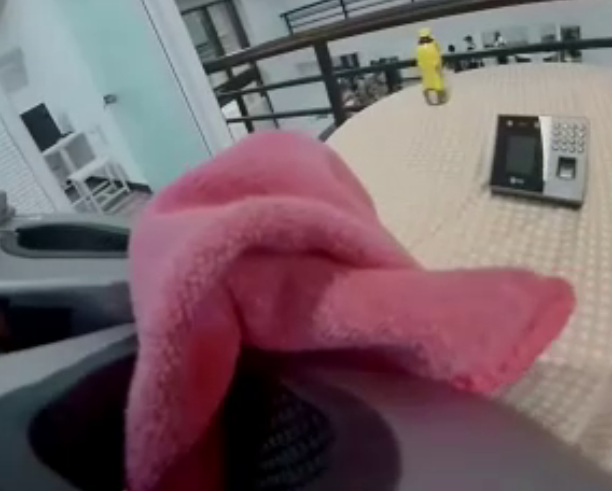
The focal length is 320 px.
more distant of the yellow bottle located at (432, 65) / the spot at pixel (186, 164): The spot at pixel (186, 164)
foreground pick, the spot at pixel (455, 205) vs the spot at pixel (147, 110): The spot at pixel (455, 205)
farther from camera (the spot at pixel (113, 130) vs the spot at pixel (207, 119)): The spot at pixel (113, 130)
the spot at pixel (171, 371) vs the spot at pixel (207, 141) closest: The spot at pixel (171, 371)
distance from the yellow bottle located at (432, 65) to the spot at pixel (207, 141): 1.43m
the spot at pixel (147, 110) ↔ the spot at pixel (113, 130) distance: 0.73m
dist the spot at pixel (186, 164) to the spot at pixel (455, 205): 1.95m
